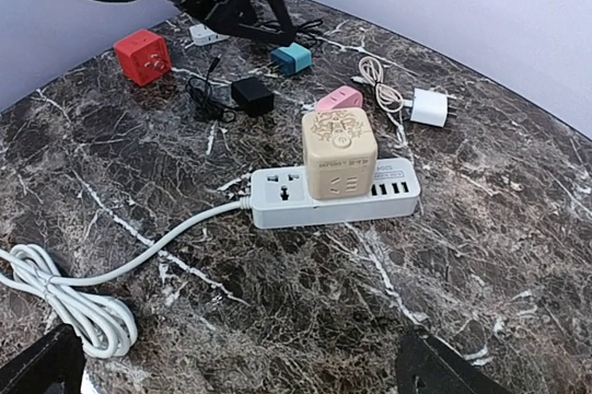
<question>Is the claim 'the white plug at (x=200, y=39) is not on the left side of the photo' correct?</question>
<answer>no</answer>
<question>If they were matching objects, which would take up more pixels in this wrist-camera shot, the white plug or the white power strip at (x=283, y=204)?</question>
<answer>the white power strip</answer>
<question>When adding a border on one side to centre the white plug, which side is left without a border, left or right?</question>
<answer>right</answer>
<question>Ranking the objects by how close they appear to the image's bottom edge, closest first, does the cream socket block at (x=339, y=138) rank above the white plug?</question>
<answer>yes</answer>
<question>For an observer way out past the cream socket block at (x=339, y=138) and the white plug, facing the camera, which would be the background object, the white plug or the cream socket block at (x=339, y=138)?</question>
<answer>the cream socket block</answer>
